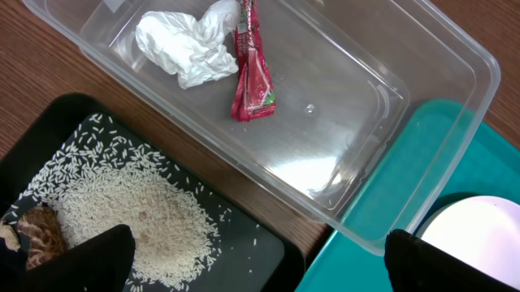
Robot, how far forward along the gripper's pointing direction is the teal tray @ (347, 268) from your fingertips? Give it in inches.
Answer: 5
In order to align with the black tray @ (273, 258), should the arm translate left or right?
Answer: right
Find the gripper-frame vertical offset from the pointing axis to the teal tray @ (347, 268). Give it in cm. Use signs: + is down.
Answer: 18
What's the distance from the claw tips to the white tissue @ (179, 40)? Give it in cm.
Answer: 19
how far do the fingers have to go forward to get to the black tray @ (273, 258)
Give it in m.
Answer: 0.13
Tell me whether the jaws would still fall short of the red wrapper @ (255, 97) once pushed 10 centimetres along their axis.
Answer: Yes.
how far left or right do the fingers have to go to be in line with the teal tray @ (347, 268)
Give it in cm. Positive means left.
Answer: -10
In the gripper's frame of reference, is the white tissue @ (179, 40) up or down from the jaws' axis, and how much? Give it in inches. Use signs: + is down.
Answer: -2
